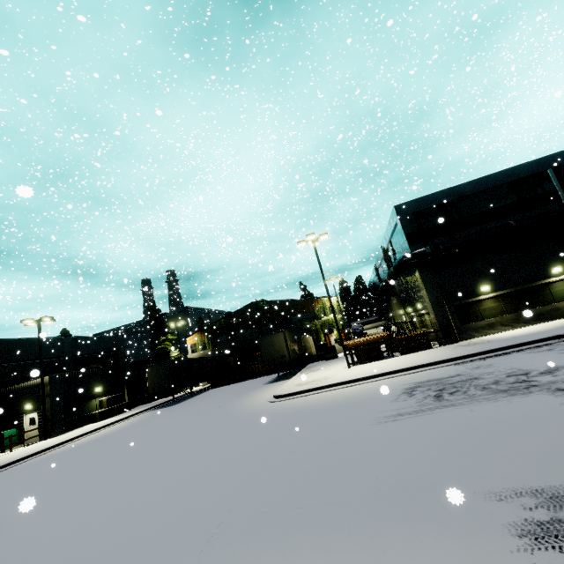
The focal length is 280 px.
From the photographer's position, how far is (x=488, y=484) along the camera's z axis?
4508mm

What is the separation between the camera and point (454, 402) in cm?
862

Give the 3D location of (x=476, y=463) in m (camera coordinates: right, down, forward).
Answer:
(3.54, 3.31, 5.13)

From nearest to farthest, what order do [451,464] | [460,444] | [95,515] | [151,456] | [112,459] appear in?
[451,464], [460,444], [95,515], [151,456], [112,459]

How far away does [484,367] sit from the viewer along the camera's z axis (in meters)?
11.9

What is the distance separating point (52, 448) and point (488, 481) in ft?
80.6

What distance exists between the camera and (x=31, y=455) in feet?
57.4

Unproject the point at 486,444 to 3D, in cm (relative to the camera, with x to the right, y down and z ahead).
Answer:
(415, 330, 573)

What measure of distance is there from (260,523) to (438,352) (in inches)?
598

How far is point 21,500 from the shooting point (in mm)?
9781

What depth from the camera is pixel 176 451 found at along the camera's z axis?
10.9 m

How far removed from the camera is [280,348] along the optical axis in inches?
981

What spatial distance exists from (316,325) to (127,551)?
35.0m

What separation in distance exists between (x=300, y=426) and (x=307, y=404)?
343 cm

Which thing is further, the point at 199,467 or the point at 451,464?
the point at 199,467

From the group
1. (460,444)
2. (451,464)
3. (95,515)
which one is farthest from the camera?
(95,515)

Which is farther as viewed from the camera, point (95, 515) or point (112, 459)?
point (112, 459)

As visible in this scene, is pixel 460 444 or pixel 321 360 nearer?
pixel 460 444

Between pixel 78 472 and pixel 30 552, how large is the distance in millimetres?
6353

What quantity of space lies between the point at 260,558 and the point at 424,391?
8493 mm

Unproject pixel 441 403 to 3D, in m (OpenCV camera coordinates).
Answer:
(4.98, 3.80, 8.84)

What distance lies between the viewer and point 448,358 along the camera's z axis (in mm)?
14227

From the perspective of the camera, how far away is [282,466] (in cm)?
714
